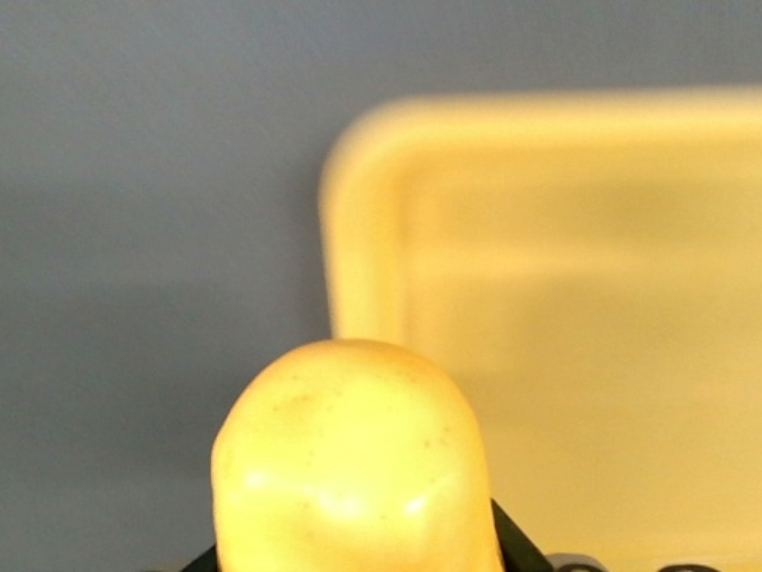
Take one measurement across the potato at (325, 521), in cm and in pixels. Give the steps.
Physical size ≈ 5.3 cm
Opposite edges: (216, 539), (489, 496)
Size in the image = √((489 − 216)² + (539 − 496)²) = 276 px
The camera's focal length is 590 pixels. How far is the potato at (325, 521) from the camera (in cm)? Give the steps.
Distance from the camera = focal length × physical size ÷ size in the image = 590 × 5.3 ÷ 276 = 11.3 cm
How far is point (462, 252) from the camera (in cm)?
24.2
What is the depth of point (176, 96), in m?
0.219
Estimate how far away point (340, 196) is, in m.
0.210
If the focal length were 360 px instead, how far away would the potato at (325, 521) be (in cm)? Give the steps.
Distance from the camera = focal length × physical size ÷ size in the image = 360 × 5.3 ÷ 276 = 6.9 cm
